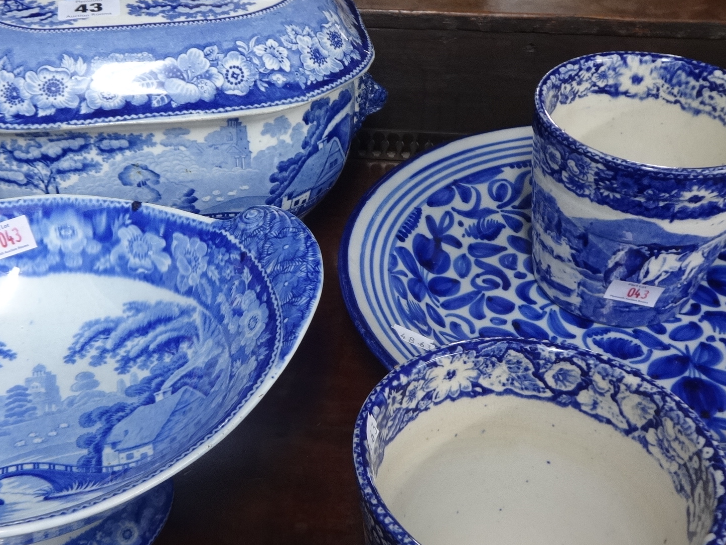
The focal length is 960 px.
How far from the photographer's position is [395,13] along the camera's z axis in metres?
0.70

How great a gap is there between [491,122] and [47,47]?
36cm

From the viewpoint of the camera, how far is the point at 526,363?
415mm

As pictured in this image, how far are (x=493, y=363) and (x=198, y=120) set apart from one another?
0.22 metres

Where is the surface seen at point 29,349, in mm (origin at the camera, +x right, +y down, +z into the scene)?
(-193, 45, 543)

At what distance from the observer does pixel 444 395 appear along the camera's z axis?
42 centimetres

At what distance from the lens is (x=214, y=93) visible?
530 millimetres

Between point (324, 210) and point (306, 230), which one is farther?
point (324, 210)

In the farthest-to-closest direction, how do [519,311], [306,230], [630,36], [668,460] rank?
[630,36] > [519,311] > [306,230] > [668,460]

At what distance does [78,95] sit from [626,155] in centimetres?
35

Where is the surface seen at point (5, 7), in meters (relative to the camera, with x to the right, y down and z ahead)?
(-0.21, -0.16, 0.55)

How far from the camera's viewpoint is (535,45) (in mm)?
722

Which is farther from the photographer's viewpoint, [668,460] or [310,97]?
[310,97]

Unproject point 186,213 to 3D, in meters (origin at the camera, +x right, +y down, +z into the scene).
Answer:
(-0.10, -0.03, 0.53)

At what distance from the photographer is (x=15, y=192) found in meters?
0.57

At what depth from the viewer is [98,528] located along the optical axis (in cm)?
45

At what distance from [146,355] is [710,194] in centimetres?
31

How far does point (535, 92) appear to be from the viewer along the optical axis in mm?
650

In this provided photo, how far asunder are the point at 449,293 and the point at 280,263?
0.15 m

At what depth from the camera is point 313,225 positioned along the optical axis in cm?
69

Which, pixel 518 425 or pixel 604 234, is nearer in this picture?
pixel 518 425

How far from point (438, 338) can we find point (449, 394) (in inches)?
5.9

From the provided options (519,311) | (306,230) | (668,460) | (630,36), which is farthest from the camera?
(630,36)
